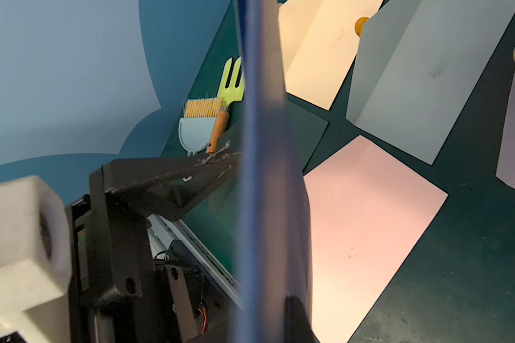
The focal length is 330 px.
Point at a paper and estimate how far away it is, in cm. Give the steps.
Location: (430, 38)
Edge pixels: (372, 17), (479, 75)
Apparent size = √((479 − 372)² + (75 − 17)²) = 122 px
True size ≈ 14.3 cm
Distance = focal length × true size ÷ apparent size = 330 × 14.3 ÷ 122 = 38.7 cm
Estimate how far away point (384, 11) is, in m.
0.434
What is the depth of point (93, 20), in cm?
61.7
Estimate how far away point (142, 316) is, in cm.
16.5
